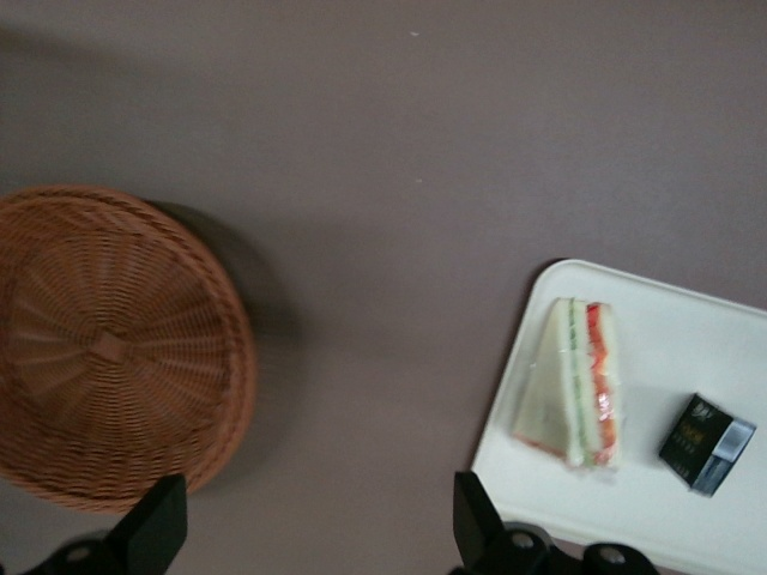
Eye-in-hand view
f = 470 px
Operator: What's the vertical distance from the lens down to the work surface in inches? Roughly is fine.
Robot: The camera is 17 inches above the work surface.
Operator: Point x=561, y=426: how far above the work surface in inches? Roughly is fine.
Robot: Point x=561, y=426 is 3 inches above the work surface.
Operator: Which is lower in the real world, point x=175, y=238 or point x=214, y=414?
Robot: The one that's lower is point x=214, y=414.
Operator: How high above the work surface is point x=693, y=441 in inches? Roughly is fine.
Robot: Relative to the work surface, the height of point x=693, y=441 is 1 inch.
